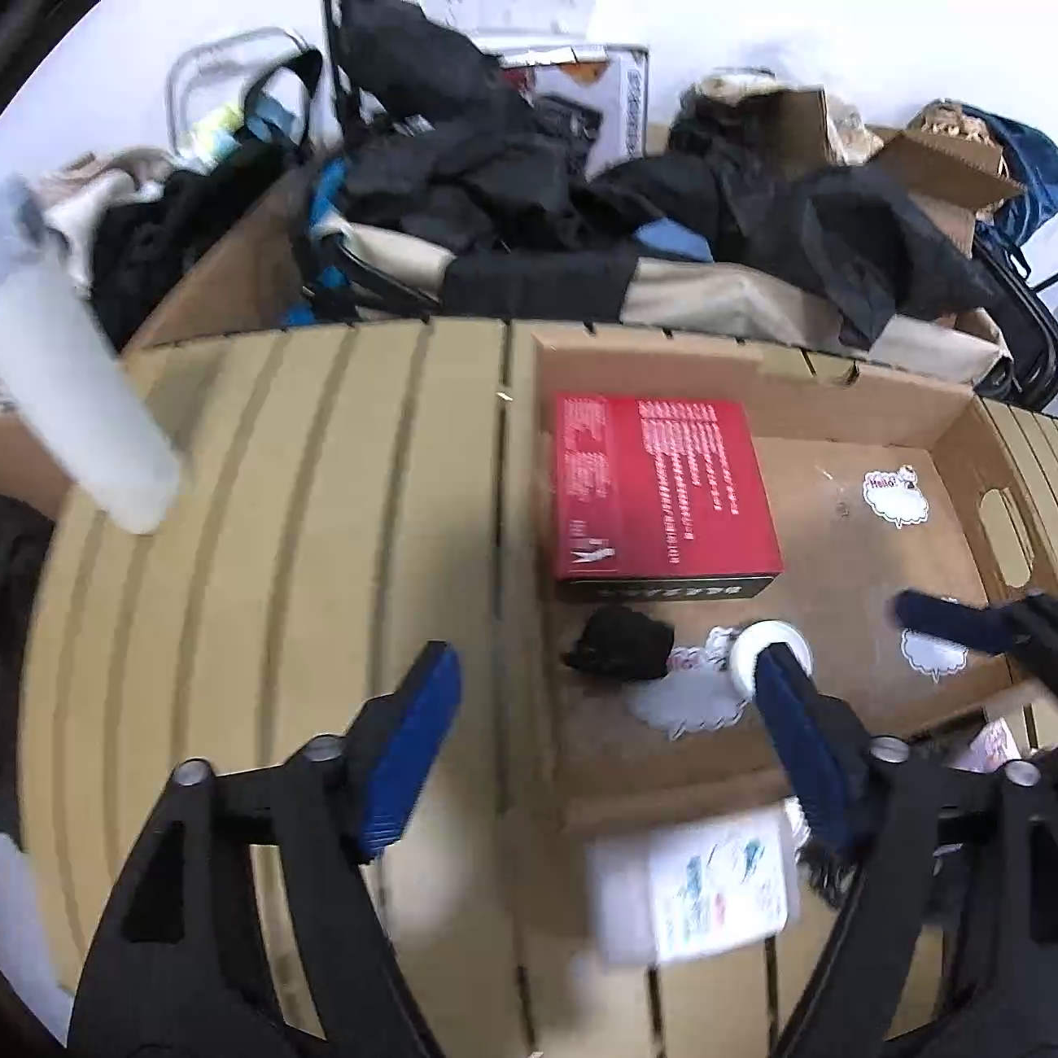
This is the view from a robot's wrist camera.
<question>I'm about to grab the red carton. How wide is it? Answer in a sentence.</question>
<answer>The red carton measures 104 millimeters across.</answer>
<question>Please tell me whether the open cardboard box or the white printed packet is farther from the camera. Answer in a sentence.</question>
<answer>For the open cardboard box versus the white printed packet, the deeper object is the open cardboard box.</answer>
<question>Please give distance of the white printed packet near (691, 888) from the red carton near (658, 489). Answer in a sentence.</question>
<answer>The red carton lies at a distance from the white printed packet of about 173 millimeters.</answer>
